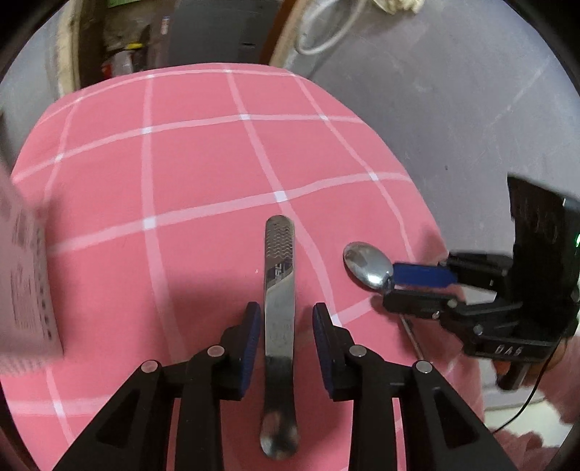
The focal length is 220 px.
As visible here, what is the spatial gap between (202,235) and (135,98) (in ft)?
0.64

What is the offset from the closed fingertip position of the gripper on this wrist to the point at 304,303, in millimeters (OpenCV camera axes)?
(12, -1, 13)

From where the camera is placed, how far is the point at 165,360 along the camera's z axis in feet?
0.33

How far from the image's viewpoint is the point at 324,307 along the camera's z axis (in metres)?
0.12

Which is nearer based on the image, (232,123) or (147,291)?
(147,291)

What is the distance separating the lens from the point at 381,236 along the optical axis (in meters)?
0.19

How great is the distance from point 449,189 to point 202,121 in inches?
23.50

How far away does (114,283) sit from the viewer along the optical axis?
10.8 cm

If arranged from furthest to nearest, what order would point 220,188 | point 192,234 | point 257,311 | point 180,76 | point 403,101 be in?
point 403,101, point 180,76, point 220,188, point 192,234, point 257,311

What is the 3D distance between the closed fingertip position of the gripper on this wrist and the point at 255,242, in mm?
52

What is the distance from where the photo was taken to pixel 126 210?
0.423 ft

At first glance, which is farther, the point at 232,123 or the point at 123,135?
the point at 232,123

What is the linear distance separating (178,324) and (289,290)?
0.07 meters

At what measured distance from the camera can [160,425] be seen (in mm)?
45

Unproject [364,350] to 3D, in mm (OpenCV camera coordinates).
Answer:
(30, 38, 78)

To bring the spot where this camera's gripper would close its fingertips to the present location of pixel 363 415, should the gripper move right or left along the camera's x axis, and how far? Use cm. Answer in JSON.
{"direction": "right", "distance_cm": 2.2}

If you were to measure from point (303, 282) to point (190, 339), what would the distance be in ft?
0.27

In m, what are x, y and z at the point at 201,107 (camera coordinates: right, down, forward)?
(-0.091, -0.153, 0.187)

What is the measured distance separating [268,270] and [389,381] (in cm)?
9.9

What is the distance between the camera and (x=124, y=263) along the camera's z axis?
116 millimetres

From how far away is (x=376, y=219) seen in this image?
0.19 meters

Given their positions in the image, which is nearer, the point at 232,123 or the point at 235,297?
the point at 235,297

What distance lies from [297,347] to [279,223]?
0.283ft

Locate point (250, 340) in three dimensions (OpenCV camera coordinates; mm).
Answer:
(-16, 37, 89)

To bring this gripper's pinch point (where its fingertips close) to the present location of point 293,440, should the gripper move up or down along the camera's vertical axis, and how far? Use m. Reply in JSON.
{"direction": "down", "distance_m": 0.070}

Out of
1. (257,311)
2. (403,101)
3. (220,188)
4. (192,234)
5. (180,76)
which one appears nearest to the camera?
(257,311)

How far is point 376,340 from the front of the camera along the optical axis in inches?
5.89
